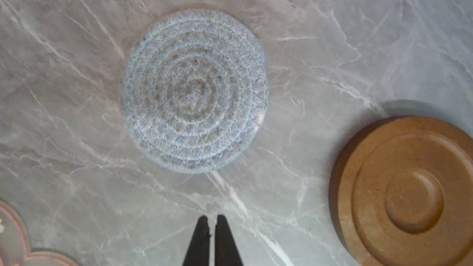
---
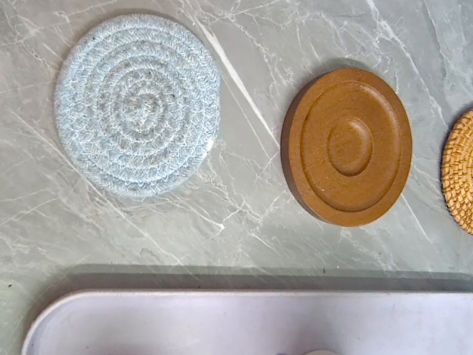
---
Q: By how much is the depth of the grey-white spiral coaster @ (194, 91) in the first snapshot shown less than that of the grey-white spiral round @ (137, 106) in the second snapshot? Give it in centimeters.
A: 8.8 centimeters
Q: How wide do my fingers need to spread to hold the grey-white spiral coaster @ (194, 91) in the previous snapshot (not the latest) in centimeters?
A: approx. 10.7 centimeters
